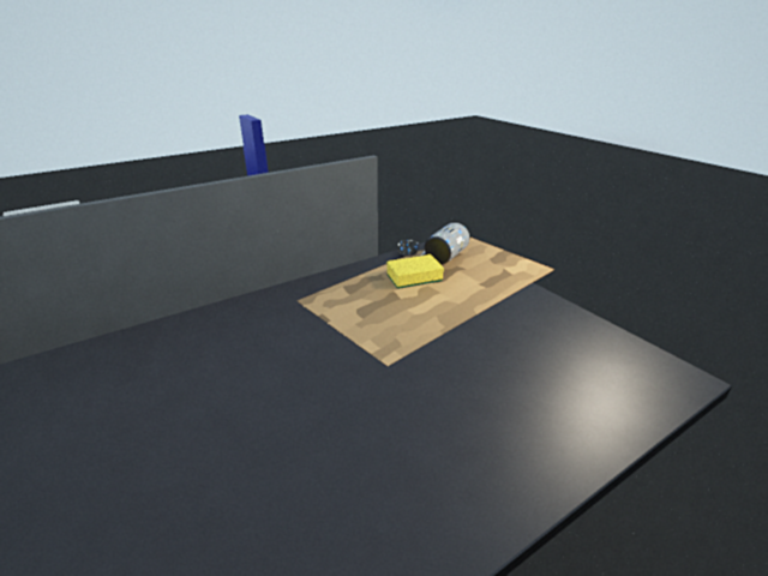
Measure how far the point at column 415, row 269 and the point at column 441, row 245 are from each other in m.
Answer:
Roughly 0.11m
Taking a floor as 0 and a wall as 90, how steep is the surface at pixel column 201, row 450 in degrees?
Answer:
Roughly 0°
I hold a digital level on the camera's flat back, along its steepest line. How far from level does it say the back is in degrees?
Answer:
Roughly 60°
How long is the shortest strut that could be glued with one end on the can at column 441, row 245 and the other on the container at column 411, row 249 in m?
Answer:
Roughly 0.03m
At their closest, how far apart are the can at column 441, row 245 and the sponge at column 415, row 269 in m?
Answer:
Roughly 0.02m
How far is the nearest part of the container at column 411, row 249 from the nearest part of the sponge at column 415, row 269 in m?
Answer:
Roughly 0.07m
